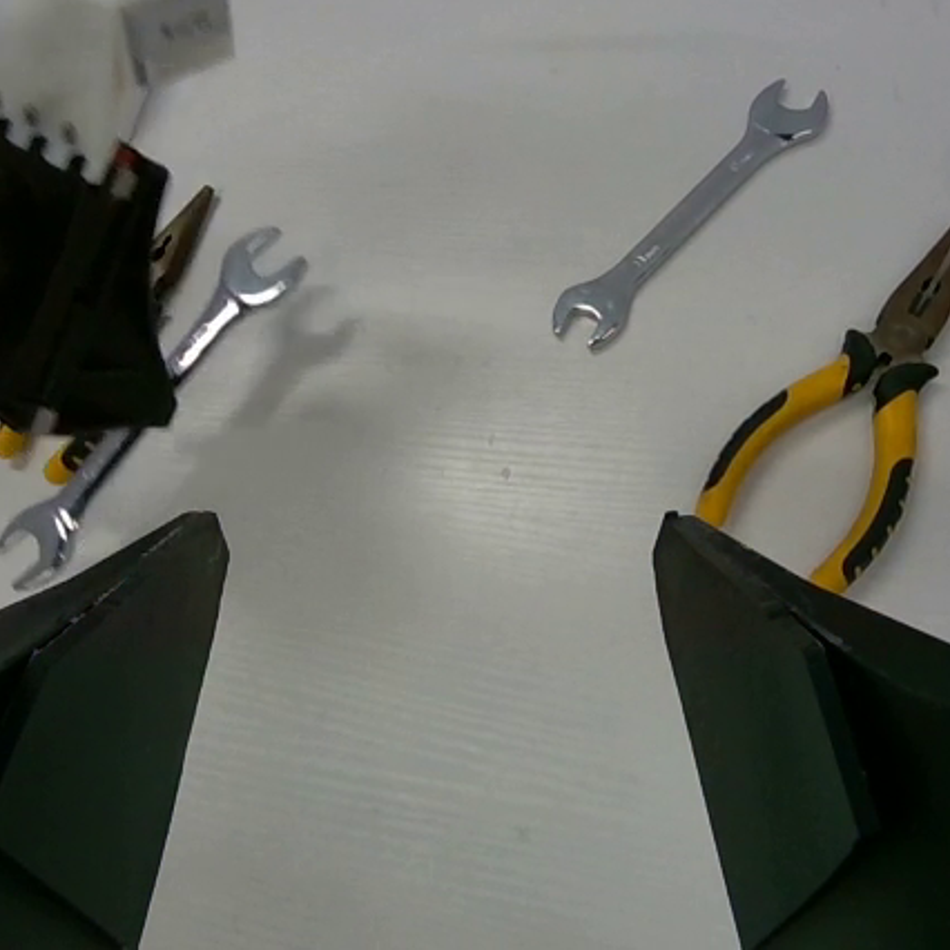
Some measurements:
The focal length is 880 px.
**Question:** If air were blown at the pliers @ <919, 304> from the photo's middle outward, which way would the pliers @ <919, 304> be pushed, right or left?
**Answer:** Right.

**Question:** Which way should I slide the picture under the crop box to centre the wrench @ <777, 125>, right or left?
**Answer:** Left.

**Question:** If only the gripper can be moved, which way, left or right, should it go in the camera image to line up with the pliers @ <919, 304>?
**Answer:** Right.

